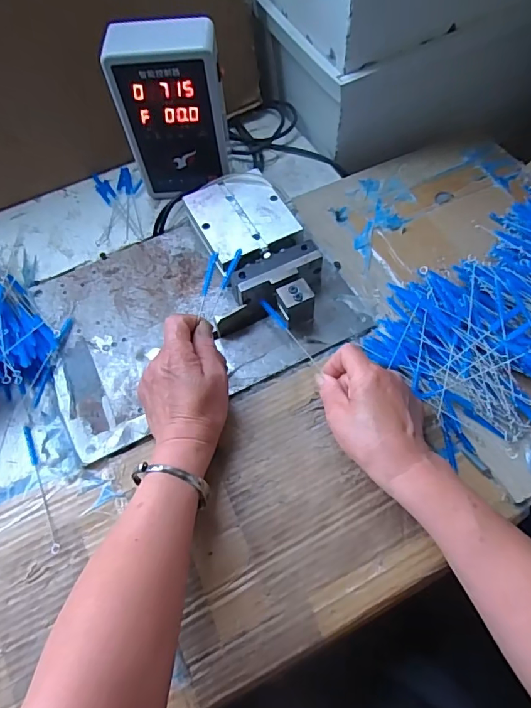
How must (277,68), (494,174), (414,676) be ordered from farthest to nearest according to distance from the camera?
(277,68)
(494,174)
(414,676)

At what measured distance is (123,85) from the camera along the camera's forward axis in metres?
0.46

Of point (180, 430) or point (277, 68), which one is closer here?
point (180, 430)

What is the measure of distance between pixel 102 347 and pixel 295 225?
0.784 feet

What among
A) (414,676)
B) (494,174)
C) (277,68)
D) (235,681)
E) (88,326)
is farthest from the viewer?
(277,68)

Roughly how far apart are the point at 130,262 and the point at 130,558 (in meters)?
0.34

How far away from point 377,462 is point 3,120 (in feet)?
1.84

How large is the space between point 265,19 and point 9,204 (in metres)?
0.41

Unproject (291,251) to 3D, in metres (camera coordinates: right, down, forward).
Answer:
(0.027, -0.106, 0.484)

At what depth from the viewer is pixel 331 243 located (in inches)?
21.16

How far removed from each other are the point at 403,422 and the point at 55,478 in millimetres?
312

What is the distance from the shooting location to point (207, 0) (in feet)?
1.81

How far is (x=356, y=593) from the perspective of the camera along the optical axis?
1.218ft

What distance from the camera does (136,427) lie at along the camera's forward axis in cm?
44.1

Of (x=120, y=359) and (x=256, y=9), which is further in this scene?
(x=256, y=9)

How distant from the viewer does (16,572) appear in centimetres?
39.0

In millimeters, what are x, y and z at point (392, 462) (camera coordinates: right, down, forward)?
(95, 81, 350)

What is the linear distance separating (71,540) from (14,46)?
1.689 ft

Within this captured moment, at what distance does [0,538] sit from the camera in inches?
15.89

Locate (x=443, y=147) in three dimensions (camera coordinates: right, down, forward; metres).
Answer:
(0.236, -0.275, 0.622)

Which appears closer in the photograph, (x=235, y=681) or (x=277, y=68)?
(x=235, y=681)

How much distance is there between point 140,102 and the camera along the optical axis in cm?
48.1

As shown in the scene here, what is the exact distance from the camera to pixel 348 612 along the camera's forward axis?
36.5cm
